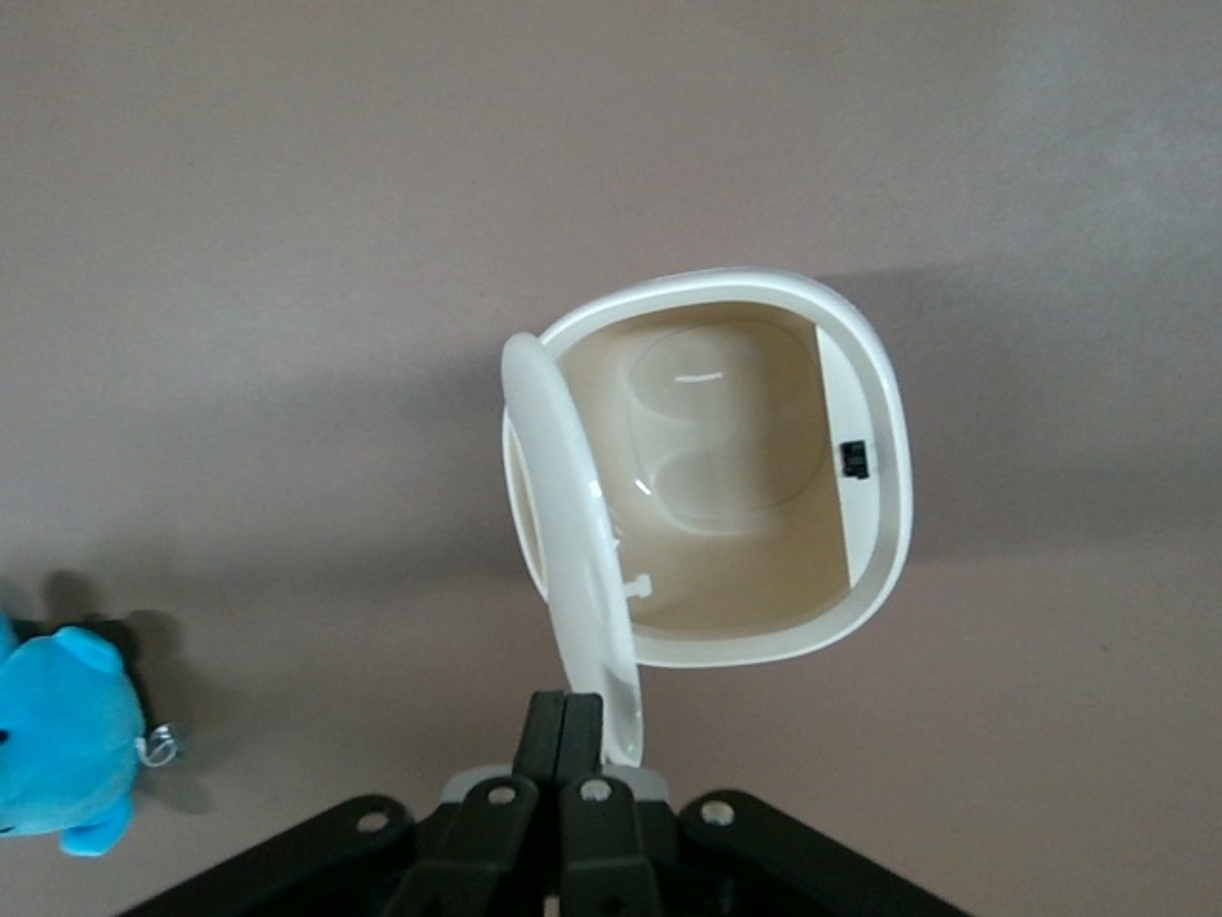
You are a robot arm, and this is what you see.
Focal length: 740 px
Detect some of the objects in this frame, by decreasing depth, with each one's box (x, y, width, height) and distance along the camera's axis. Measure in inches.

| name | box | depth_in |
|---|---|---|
| blue plush toy | [0, 617, 145, 239] | 17.8 |
| white plastic trash bin | [502, 269, 411, 495] | 14.3 |

